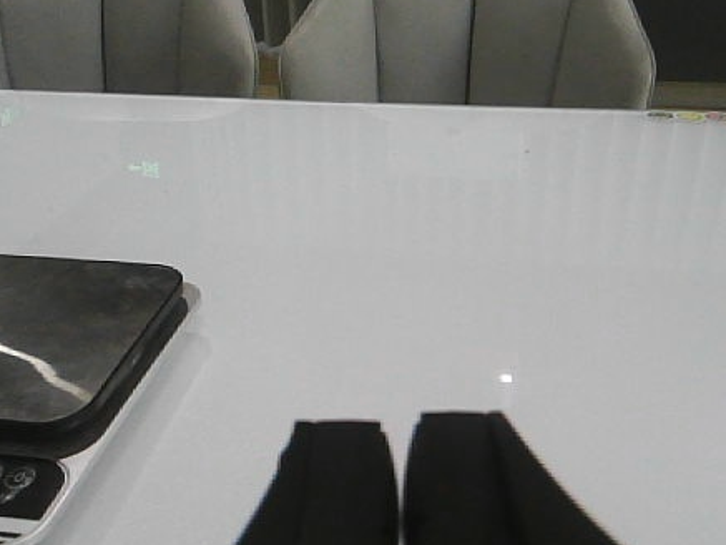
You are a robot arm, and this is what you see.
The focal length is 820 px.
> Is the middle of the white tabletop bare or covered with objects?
The middle of the tabletop is bare.
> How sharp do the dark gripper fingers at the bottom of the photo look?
Blurry and out of focus.
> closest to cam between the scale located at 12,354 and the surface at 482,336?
Looks like the scale located at 12,354.
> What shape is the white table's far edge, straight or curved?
The far edge of the table is straight.
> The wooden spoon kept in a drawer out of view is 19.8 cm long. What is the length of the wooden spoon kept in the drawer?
The wooden spoon is 19.8 cm long.
